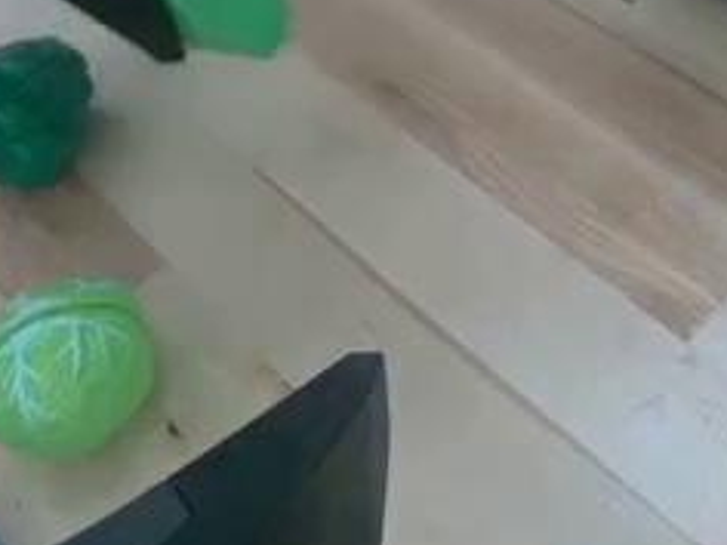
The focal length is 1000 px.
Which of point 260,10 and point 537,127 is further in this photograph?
point 537,127

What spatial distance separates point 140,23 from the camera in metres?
0.299

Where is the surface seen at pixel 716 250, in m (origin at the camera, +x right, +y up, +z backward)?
(0.109, 0.006, -0.296)

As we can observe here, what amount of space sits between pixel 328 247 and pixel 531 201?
68 mm

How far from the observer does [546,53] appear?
35.0 cm

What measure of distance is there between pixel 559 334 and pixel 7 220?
0.200m

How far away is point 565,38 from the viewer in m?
0.351

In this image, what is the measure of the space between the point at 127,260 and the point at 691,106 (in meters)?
0.197

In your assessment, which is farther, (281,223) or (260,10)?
(281,223)

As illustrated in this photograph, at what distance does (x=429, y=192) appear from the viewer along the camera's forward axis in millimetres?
333

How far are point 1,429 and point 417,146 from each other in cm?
15.4

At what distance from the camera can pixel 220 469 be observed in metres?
0.079

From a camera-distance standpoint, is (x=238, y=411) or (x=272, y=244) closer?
(x=238, y=411)

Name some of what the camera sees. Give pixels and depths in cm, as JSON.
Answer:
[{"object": "pale green cabbage", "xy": [63, 367], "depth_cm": 28.6}, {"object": "dark green broccoli-like toy", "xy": [10, 109], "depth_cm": 34.4}]

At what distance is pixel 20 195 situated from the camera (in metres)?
0.375

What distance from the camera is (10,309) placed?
0.988ft

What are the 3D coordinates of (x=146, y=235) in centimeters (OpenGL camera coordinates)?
(-7.2, 1.3, -35.3)

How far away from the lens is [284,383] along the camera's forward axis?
31.2cm
